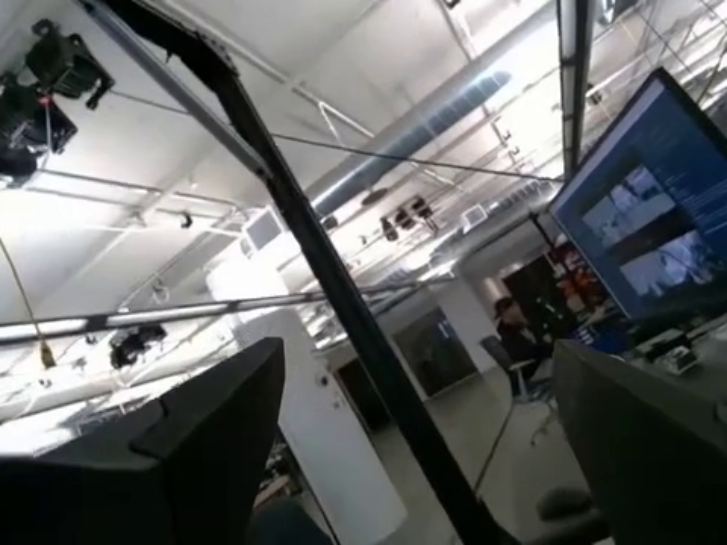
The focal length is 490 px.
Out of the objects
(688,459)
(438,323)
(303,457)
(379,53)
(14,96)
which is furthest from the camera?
(438,323)

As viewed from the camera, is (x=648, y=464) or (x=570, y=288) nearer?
(x=648, y=464)

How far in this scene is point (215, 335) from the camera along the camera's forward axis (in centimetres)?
543.0

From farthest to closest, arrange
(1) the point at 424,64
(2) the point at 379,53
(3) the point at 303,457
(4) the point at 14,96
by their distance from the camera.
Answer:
(3) the point at 303,457 > (1) the point at 424,64 > (2) the point at 379,53 > (4) the point at 14,96

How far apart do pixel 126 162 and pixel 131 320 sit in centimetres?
94.8

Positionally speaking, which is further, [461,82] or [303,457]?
[303,457]

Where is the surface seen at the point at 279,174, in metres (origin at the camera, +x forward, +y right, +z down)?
(0.706, -0.120, -0.140)

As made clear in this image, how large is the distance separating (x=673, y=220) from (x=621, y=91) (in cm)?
487.8

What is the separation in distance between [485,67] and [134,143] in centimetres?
233.6

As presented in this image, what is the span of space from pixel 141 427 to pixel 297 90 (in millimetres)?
3352

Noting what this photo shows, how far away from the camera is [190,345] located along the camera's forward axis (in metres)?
5.393

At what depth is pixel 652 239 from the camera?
103.2cm

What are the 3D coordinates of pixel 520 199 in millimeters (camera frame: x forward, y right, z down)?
(5223, 1677, -786)

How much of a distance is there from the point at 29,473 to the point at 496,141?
17.784 feet

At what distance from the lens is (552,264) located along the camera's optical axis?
4803 millimetres

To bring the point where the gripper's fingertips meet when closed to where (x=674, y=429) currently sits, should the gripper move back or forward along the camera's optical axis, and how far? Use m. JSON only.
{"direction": "back", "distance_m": 0.041}

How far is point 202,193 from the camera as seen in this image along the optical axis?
3614mm

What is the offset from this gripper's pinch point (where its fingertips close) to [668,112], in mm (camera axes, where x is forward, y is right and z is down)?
(692, 494, -284)

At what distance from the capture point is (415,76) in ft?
12.116

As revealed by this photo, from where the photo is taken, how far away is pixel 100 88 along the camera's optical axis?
2.037 meters

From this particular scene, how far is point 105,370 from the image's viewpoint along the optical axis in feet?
16.068

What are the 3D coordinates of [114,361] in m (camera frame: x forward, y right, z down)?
(4.902, -2.472, 0.879)

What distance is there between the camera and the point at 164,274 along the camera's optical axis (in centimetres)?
434.1

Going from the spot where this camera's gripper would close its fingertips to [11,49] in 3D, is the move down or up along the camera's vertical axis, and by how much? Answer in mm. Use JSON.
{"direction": "up", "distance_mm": 919}

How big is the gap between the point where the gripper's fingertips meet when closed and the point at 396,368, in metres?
0.553

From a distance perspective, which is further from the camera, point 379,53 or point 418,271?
point 418,271

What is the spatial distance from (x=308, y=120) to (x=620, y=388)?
3.644 meters
